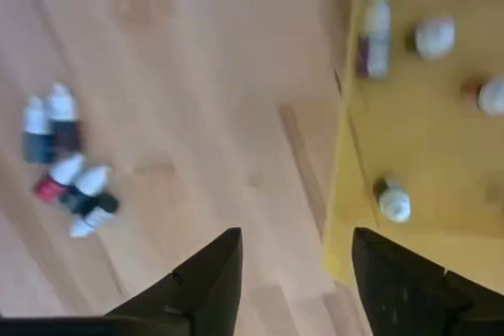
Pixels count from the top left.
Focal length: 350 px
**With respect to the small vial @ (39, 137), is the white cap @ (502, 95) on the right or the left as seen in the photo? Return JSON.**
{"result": "right"}

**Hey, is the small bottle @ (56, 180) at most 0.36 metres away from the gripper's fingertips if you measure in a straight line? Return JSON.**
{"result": true}

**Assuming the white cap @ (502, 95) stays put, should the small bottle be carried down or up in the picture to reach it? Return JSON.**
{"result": "up"}

